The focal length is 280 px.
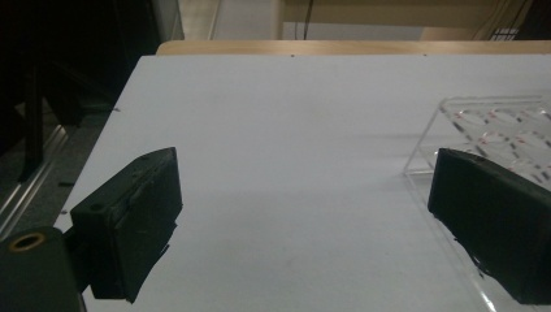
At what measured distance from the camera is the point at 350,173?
0.237 m

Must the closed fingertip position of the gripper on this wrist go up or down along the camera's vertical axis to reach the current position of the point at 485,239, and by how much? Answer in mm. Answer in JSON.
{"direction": "down", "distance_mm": 22}

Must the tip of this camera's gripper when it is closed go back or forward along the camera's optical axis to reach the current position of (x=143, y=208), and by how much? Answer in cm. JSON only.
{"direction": "back", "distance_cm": 4.1}

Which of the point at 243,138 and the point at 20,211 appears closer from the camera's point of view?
the point at 243,138

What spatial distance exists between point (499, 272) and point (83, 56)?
1.409 meters

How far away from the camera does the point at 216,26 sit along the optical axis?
2.320m

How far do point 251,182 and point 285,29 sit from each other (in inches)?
58.44

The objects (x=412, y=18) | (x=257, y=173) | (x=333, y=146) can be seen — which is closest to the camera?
(x=257, y=173)

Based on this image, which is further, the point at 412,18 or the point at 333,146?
the point at 412,18

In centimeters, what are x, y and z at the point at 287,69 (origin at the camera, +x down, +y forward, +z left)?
(-11.1, 36.2, -1.6)

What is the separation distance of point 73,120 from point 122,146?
127.5 cm

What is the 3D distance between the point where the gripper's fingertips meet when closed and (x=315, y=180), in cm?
12.1

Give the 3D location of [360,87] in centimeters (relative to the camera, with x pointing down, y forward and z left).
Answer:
(-8.2, 34.0, -10.3)

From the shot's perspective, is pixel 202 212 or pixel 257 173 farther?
pixel 257 173

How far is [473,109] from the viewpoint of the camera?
18.8cm

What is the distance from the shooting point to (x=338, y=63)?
0.385 m

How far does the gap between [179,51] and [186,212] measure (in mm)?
311

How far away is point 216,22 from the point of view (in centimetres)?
238.6

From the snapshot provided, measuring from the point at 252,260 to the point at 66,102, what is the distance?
1368mm

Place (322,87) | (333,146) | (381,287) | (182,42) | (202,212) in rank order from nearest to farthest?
(381,287) → (202,212) → (333,146) → (322,87) → (182,42)

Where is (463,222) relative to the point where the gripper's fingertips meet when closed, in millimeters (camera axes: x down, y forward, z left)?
(19, -26, -48)

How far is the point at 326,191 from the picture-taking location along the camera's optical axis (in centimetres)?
22.1

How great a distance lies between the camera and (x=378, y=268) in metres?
0.178

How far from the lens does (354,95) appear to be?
12.85 inches

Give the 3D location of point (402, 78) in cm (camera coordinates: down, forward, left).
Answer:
(-9.9, 36.1, -16.3)

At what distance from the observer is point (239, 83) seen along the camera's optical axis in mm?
330

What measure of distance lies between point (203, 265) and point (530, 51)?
2.106 ft
